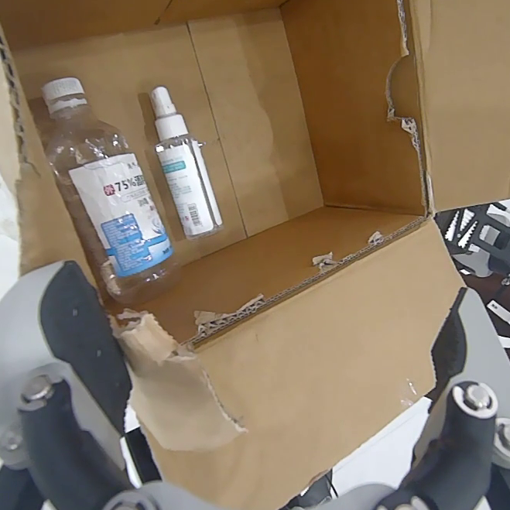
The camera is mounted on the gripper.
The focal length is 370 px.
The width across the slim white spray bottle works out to 3.8cm.
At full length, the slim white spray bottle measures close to 13.7cm.
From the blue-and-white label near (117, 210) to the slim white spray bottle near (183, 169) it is 7.8cm.
